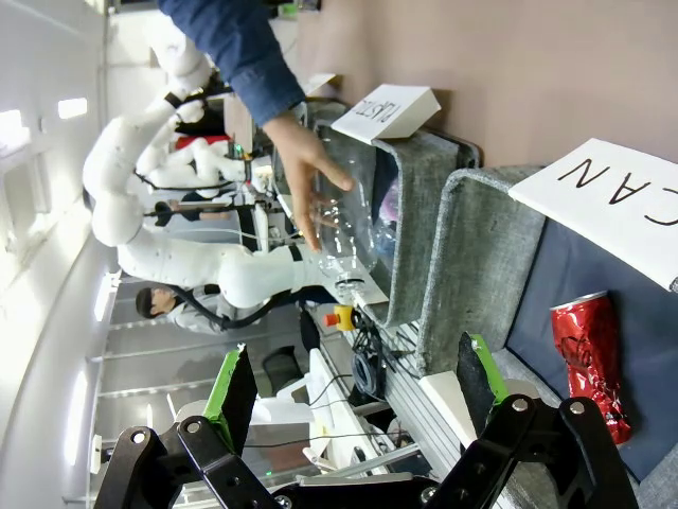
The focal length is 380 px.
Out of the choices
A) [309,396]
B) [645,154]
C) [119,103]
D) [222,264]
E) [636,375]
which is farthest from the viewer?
[119,103]

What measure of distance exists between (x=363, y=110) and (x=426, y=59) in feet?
0.357

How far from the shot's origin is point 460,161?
1.285 feet

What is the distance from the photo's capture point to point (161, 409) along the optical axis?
3.145m

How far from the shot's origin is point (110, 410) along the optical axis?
295.8 cm

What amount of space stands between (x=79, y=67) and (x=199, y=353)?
3678mm

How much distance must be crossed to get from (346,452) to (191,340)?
3307 millimetres

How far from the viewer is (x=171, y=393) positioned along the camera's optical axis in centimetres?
331.8

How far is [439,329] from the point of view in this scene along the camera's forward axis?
375 millimetres

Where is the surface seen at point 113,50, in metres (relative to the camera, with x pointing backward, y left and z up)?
(-4.364, 3.292, 3.084)

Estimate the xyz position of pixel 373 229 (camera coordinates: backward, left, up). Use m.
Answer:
(-0.648, -0.057, 0.054)

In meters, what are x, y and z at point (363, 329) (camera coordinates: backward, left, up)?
(-1.059, -0.068, -0.187)

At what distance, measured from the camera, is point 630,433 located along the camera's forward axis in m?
0.215

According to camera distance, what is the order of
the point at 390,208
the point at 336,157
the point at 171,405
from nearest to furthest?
the point at 390,208
the point at 336,157
the point at 171,405

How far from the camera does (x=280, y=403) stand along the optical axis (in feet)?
3.761

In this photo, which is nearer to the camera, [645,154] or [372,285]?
[645,154]

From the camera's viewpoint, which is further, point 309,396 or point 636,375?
point 309,396

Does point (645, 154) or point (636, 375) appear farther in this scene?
point (636, 375)

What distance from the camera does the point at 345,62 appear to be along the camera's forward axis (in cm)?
67.3

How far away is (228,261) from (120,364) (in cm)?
336.5

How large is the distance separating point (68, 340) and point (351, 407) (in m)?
3.107

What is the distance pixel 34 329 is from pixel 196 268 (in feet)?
7.759

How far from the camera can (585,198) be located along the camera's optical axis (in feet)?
0.641
